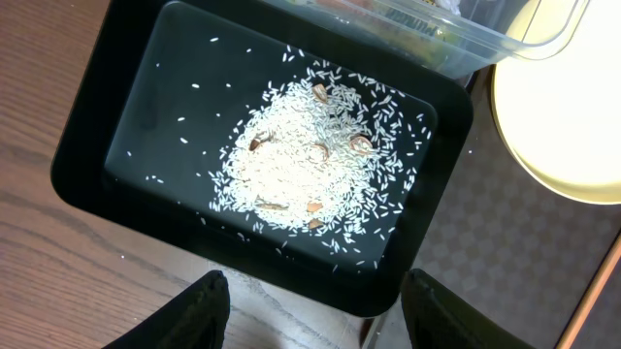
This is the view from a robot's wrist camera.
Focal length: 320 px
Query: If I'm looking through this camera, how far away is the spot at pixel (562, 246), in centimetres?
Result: 27
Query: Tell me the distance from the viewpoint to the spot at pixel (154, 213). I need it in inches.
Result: 10
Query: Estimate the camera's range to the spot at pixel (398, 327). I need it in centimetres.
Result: 27
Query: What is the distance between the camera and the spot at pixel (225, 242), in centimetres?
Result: 26
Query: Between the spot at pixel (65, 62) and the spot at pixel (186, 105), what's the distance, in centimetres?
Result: 11
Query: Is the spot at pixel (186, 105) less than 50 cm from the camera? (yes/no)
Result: yes
